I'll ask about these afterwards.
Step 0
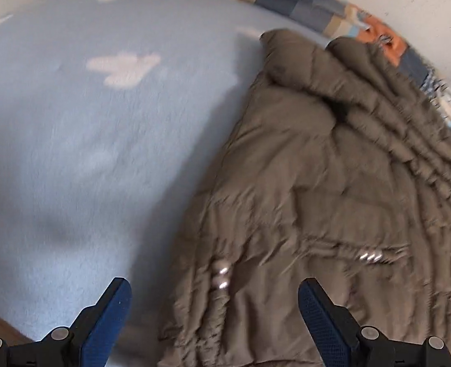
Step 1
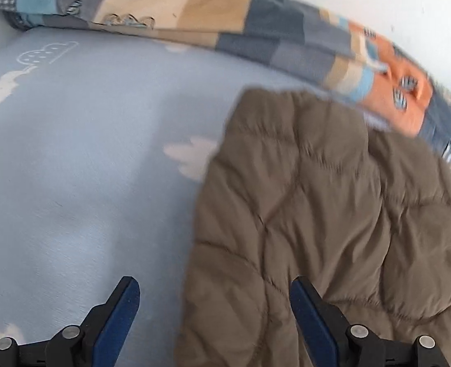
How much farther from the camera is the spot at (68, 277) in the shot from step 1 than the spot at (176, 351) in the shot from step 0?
43 mm
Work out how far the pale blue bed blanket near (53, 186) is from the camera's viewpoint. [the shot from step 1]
207 mm
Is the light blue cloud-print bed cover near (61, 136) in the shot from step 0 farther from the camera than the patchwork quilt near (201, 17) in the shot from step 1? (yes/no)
No
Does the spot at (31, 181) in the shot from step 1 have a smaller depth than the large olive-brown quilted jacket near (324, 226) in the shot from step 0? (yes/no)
No
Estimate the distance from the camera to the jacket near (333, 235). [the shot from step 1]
145 mm
